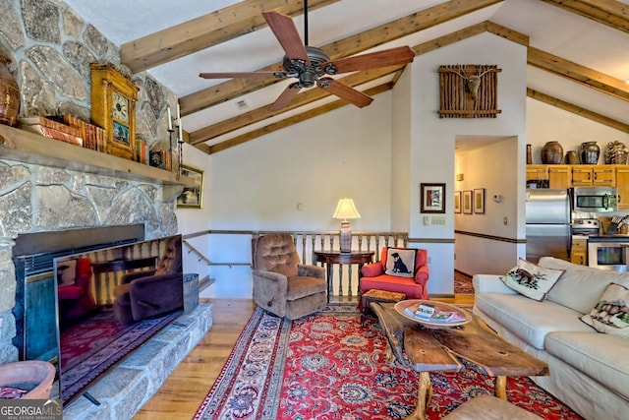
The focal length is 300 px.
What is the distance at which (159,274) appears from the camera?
246 cm

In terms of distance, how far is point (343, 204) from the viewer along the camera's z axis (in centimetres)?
454

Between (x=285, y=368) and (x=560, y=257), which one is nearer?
(x=285, y=368)

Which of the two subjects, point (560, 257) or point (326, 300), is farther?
point (560, 257)

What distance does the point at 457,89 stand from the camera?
15.0 ft

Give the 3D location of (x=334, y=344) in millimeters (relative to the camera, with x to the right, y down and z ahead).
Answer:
(201, 1341, 3012)

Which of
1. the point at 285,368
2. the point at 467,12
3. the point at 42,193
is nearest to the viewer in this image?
the point at 42,193

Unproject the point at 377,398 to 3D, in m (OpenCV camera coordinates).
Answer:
(0.46, 1.36, 2.18)

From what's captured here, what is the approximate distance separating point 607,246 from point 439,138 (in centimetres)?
326

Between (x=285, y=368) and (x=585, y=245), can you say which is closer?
(x=285, y=368)

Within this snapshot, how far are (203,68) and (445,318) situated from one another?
3180 millimetres

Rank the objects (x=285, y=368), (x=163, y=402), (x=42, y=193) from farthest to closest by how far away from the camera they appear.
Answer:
(x=285, y=368), (x=163, y=402), (x=42, y=193)

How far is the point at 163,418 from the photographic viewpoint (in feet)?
6.49

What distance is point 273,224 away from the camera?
19.2 ft

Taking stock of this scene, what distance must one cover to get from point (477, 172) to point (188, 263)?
541cm

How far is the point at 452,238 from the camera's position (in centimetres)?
464

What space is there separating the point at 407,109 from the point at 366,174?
141 cm

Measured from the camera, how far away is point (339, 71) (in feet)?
7.50

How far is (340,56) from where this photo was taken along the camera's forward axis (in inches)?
143

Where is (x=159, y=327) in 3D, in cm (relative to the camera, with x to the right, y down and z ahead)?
(-125, 94, 244)

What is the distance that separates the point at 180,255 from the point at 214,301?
1.94 meters

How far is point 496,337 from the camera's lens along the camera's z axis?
6.84 ft

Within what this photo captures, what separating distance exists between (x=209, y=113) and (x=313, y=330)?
10.1 ft
